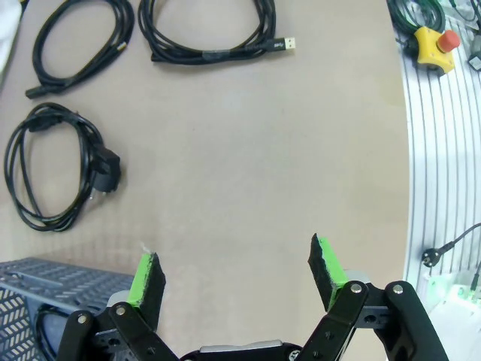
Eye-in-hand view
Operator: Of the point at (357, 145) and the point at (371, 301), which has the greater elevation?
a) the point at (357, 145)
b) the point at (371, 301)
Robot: b)
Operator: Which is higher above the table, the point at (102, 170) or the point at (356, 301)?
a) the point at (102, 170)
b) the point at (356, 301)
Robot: b)
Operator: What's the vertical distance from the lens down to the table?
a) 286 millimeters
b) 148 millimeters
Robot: a)
